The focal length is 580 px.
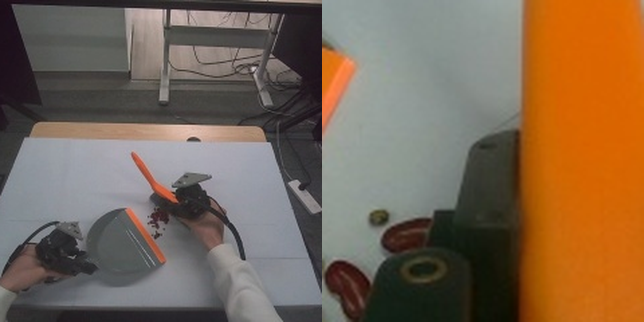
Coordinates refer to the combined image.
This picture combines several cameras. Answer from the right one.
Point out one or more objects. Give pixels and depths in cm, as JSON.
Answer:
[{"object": "orange brush handle", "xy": [602, 227], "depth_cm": 8.1}]

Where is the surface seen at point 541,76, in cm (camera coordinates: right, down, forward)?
(1.0, -1.5, 9.9)

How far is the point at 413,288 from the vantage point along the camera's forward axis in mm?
69

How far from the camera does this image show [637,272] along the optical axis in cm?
7.7

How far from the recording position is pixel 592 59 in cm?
10.0

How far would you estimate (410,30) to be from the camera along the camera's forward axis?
19.2 centimetres

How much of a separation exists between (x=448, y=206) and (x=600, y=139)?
0.076 metres

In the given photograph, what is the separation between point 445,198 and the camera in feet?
0.526

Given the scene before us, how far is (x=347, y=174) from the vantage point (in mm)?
166

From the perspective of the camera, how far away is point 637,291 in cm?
7.5

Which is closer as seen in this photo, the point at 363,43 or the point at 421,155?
the point at 421,155

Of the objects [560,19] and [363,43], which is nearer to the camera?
[560,19]

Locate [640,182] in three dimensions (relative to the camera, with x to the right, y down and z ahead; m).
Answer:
(0.023, 0.003, 0.085)

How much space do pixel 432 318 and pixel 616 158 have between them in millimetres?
39

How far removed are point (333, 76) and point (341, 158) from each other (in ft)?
0.093

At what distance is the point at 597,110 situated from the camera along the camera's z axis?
0.304ft

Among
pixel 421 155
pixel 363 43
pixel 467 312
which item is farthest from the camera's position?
pixel 363 43
